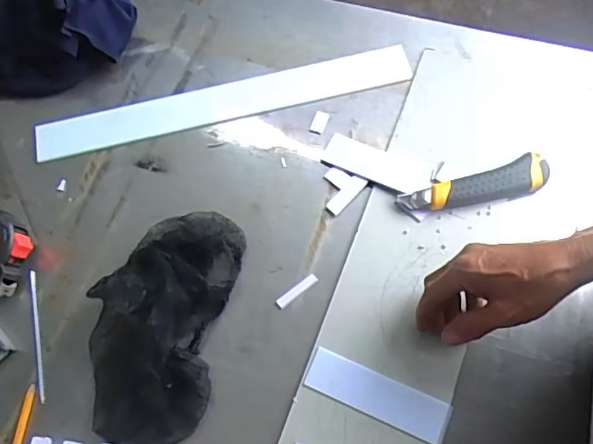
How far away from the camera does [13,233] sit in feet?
1.704

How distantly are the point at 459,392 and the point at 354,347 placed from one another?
0.107 metres

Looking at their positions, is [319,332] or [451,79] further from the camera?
[451,79]

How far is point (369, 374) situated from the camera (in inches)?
19.12

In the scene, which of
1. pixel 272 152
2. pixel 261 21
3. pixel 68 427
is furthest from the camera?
pixel 261 21

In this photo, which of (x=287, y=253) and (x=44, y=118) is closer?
(x=287, y=253)

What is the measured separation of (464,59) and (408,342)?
35.6 centimetres

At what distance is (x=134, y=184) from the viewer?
1.899ft

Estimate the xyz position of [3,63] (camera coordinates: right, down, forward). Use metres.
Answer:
(-0.354, -0.192, 0.606)

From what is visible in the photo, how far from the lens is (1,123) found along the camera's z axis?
23.95 inches

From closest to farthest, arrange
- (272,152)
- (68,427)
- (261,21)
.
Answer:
(68,427) → (272,152) → (261,21)

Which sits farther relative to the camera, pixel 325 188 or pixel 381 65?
pixel 381 65

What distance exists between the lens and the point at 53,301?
0.535 meters

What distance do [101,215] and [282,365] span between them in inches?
10.49

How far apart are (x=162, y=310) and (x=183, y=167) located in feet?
0.607

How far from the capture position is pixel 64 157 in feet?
1.938

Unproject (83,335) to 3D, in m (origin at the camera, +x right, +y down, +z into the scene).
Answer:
(-0.221, 0.117, 0.520)

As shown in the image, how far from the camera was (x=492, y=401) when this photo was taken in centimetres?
47.4

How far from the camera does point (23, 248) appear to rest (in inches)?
20.83

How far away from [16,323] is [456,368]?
1.487 feet

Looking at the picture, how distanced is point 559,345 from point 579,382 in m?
0.037

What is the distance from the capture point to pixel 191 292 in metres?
0.501

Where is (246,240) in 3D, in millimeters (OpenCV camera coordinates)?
(-53, 20, 540)
